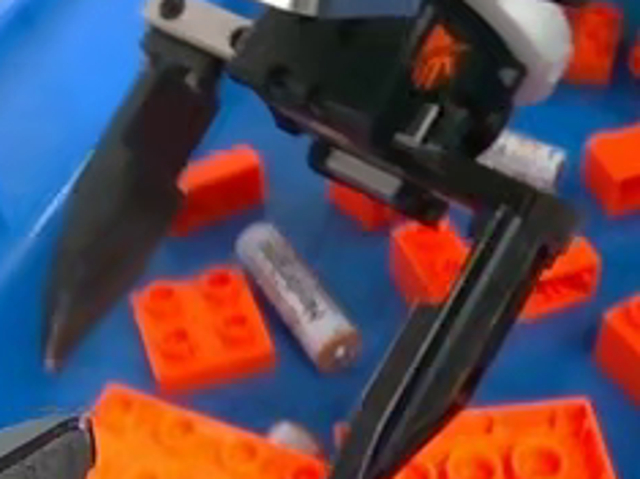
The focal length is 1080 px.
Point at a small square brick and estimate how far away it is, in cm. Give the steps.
Location: (205, 325)
Edge pixels: (141, 346), (262, 313)
Apparent size = √((262 − 141)² + (346 − 313)²) = 125 px
Real size ≈ 3.1 cm
Depth = focal length × real size / apparent size = 1080 × 3.1 / 125 = 26.8 cm
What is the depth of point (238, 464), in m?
0.23
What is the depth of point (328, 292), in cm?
27.3
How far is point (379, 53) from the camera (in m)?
0.21
